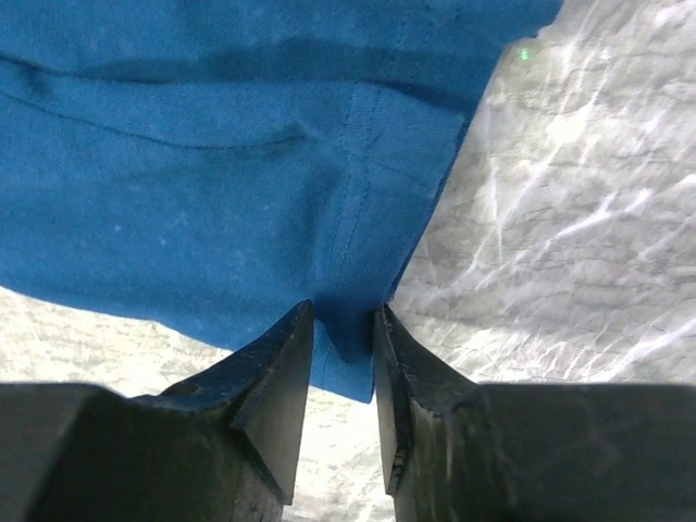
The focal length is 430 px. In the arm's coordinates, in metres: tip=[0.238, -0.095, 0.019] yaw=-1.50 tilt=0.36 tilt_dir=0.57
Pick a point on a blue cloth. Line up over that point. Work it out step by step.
Blue cloth: pixel (219, 163)
Where the gripper would land: (342, 308)
Offset right in the picture ~ -0.041 m
Offset up in the picture ~ 0.048 m
Picture right, in the arm's axes = (cos(yaw), sin(yaw)) = (cos(-1.50), sin(-1.50)) = (0.071, -0.997)
Picture up, in the arm's axes = (-sin(yaw), cos(yaw)) = (0.997, 0.071)
Move = offset right * picture right + offset up * picture up = -0.041 * (0.071, -0.997) + 0.048 * (0.997, 0.071) = (0.045, 0.044) m
New position = tip + move = (0.238, -0.095) + (0.045, 0.044) = (0.283, -0.051) m
Length of the move = sqrt(0.045**2 + 0.044**2) = 0.063 m
Lined up before the move (within 0.02 m)? 0.063 >= 0.02, so no
